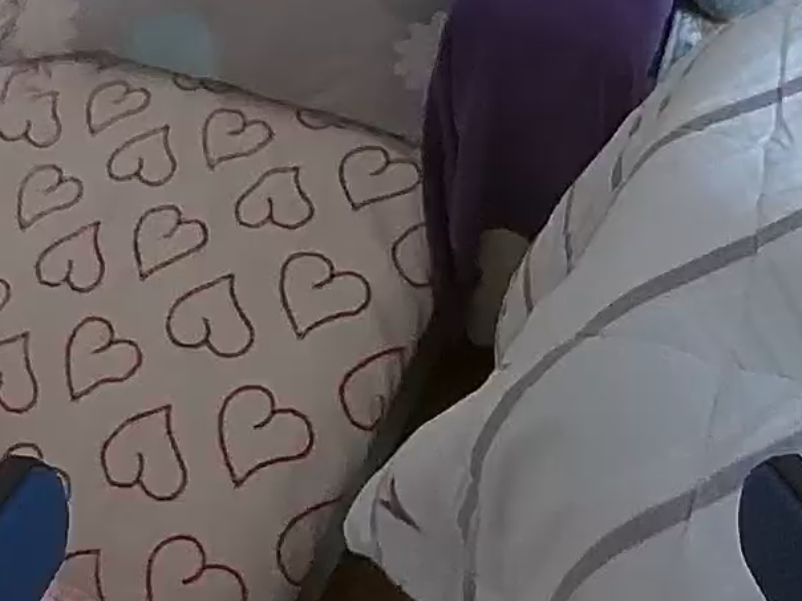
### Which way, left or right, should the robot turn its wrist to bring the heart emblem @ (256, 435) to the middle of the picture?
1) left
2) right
1)

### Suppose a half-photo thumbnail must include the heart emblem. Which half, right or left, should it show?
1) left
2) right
1)

